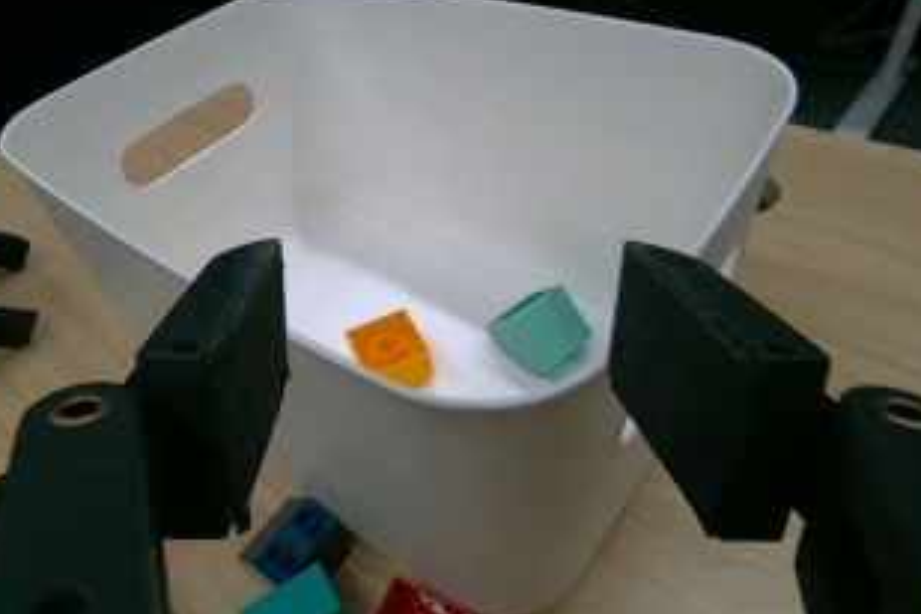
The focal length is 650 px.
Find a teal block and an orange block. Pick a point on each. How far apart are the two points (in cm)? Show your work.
Teal block: pixel (540, 329), depth ≈ 29.4 cm
Orange block: pixel (391, 347), depth ≈ 30.9 cm
Difference in the image plane ≈ 6.8 cm
Depth difference = 30.9 − 29.4 = 1.5 cm
Distance = √(difference in the image plane² + depth difference²) = √(6.8² + 1.5²) = 7.0 cm
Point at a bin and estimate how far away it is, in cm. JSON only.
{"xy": [394, 1], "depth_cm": 30.9}
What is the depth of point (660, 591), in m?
0.23
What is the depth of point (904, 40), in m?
1.50
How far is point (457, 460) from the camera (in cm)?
14.5
